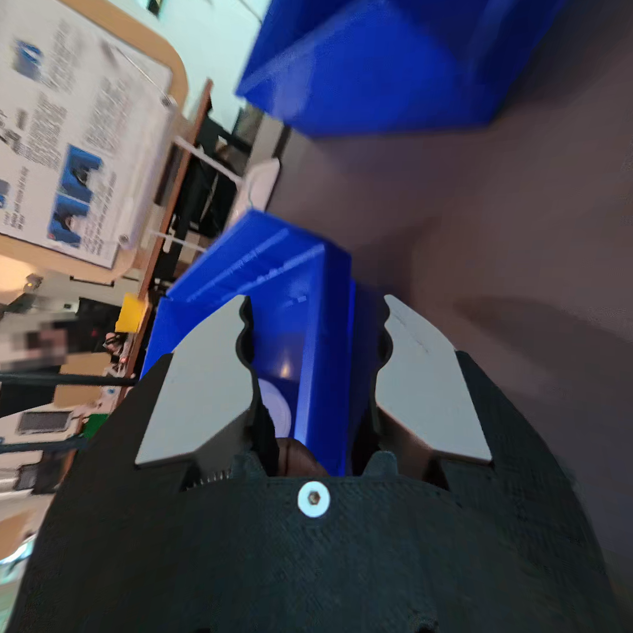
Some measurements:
The depth of the bottle at pixel (275, 401) is 24.7 cm.
Looking through the camera, the spot at pixel (195, 204) is about 155.7 cm away.
The depth of the white instruction board at pixel (68, 137) is 33.6 cm.
